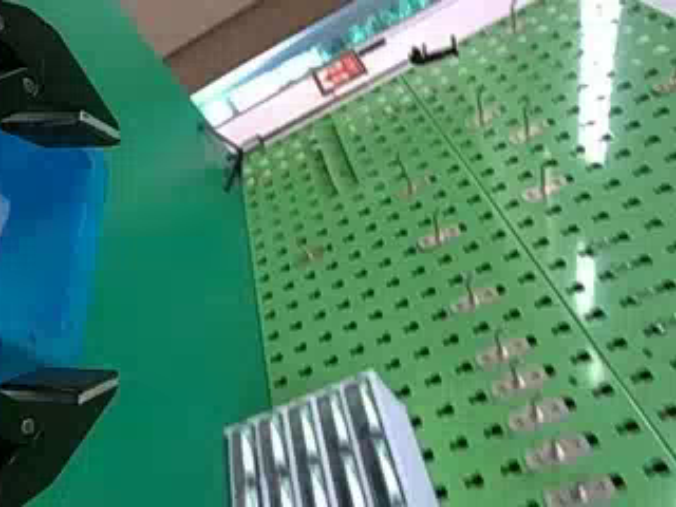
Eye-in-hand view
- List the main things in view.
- Green pegboard, metal hooks, blue container, grey slotted object, red sign, gripper fingers
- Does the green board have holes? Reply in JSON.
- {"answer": "yes"}
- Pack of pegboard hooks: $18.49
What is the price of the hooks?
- $18.49
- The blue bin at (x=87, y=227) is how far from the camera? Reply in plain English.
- Measured from the camera, the blue bin at (x=87, y=227) is 0.368 m away.
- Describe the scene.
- A tilted view shows a green perforated board with rows of metal hooks mounted on it, beside a plain green surface. Two dark gripper fingers and part of a blue container are at the left edge. A light grey slotted object is at the bottom, and a red sign with light markings is near the top.
